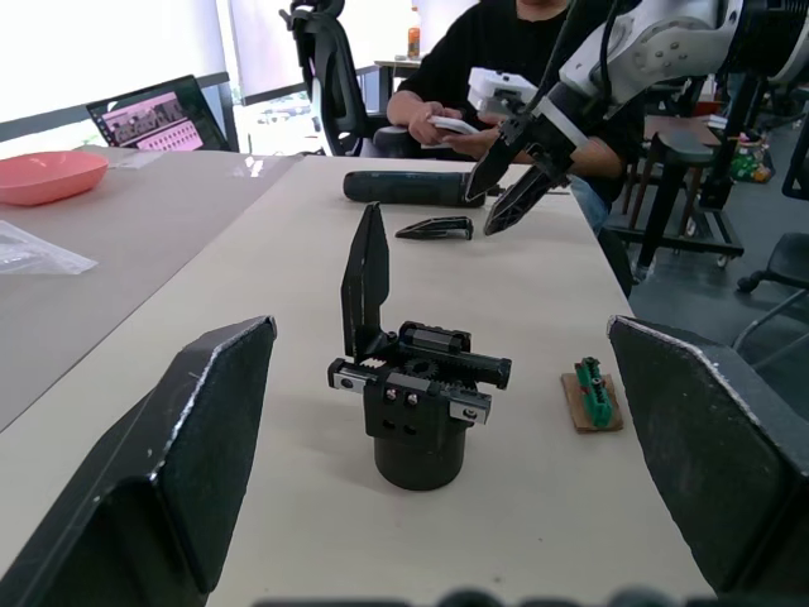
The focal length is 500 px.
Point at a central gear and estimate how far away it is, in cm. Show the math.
Pixel: (420, 367)
Edges: (405, 365), (437, 371)
Span in pixels = √((437 - 405)² + (371 - 365)²) = 33 px
Real span ≈ 1.6 cm
Distance from the camera = focal length × real span / span in pixels = 500 × 1.6 / 33 = 24.2 cm
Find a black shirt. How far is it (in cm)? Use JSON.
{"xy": [489, 38], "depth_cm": 95.4}
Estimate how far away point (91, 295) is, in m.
0.418
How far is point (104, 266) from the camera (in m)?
0.465
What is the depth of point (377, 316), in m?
0.237
